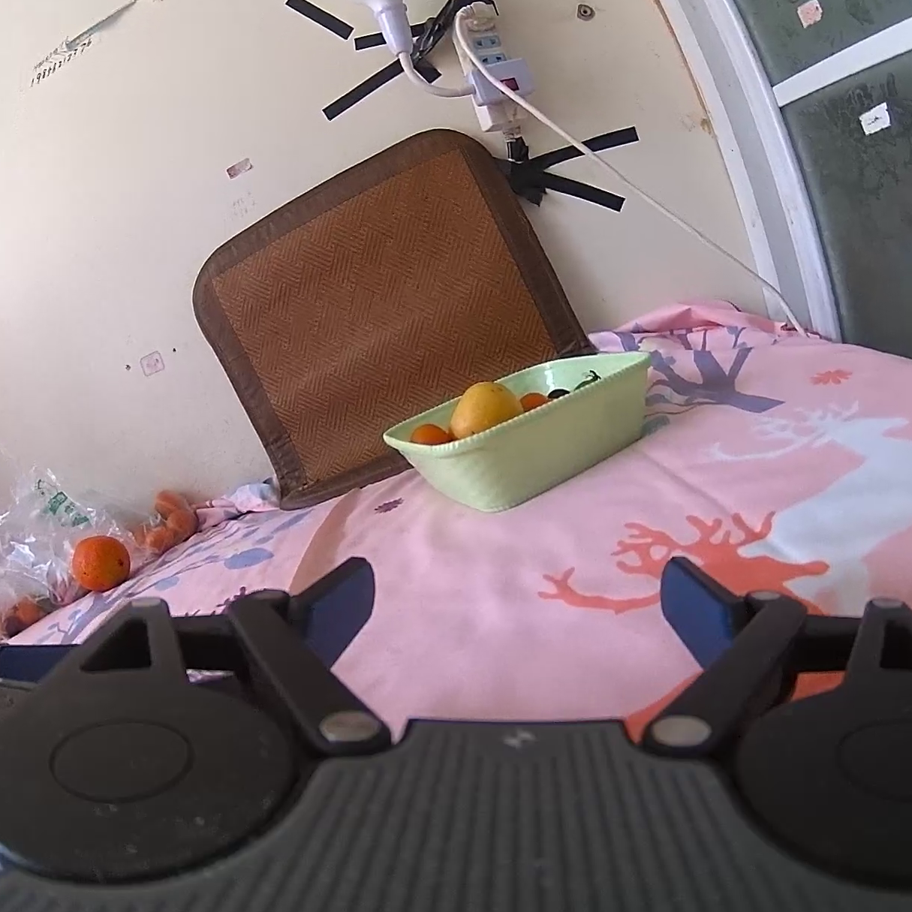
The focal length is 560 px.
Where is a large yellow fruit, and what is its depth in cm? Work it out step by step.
Pixel: (488, 404)
Edges: (450, 420), (512, 393)
Apparent size = √((512 − 450)² + (420 − 393)²) = 68 px
Real size ≈ 4.8 cm
Distance from the camera = focal length × real size / apparent size = 560 × 4.8 / 68 = 39.5 cm
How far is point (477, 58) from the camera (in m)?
0.46
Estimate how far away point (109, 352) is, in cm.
58.5
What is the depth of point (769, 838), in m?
0.04
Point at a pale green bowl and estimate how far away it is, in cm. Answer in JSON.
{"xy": [500, 468], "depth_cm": 33.2}
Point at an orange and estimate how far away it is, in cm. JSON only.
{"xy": [100, 563], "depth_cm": 46.6}
